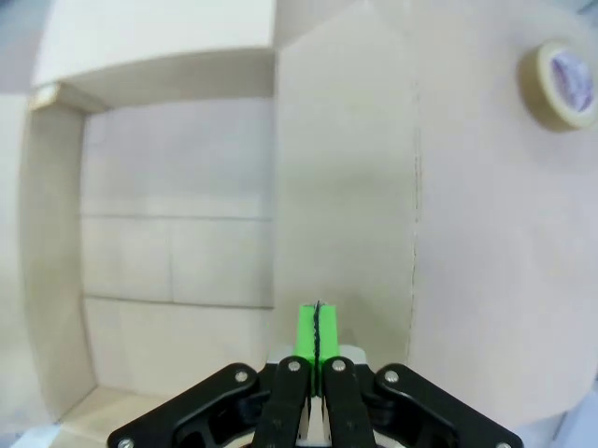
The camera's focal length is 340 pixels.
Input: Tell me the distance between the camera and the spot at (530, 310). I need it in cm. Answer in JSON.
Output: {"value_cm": 33.6}
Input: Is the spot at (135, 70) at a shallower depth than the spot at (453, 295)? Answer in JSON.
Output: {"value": true}
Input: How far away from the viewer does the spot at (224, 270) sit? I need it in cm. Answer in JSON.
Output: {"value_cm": 34.2}
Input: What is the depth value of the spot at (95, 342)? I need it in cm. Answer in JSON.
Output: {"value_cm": 35.3}
